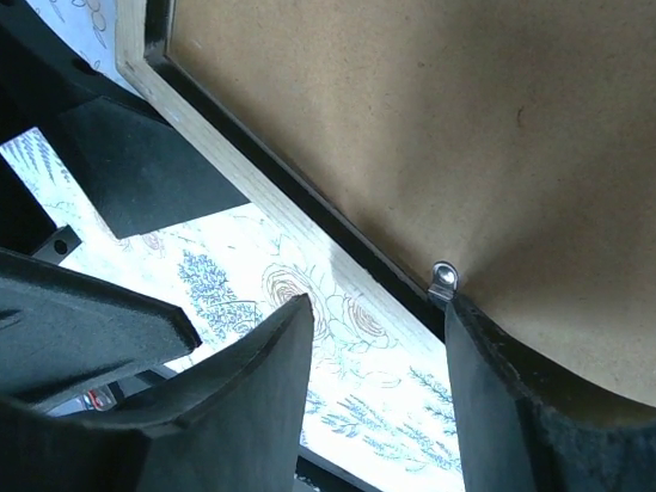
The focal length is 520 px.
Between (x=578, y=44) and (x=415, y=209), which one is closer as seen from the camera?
(x=578, y=44)

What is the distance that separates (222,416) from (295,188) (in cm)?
10.0

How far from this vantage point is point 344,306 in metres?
0.203

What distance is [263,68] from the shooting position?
0.499ft

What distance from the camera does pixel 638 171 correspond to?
0.098 meters

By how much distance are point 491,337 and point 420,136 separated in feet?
0.175

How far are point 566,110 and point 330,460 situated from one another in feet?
0.764

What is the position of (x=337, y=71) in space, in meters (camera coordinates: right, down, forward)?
(0.003, -0.046, 0.135)

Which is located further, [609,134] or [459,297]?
[459,297]

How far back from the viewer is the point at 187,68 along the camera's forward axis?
175 millimetres

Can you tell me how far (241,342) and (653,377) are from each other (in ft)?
0.318

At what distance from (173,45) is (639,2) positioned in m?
0.138

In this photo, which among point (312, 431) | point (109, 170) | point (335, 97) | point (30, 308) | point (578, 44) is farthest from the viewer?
point (312, 431)

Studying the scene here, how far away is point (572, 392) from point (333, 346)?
0.153 meters

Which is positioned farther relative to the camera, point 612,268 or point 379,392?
point 379,392

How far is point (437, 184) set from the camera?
131mm

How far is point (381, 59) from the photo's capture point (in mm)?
125

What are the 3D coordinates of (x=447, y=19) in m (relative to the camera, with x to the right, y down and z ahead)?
(0.026, -0.049, 0.109)

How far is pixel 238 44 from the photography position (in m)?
0.154

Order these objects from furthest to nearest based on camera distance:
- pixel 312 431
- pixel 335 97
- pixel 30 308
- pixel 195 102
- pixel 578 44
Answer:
pixel 312 431 > pixel 195 102 > pixel 335 97 > pixel 30 308 > pixel 578 44

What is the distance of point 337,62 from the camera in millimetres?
134

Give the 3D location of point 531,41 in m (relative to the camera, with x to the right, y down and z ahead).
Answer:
(0.041, -0.041, 0.100)

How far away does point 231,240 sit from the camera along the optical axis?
9.20 inches
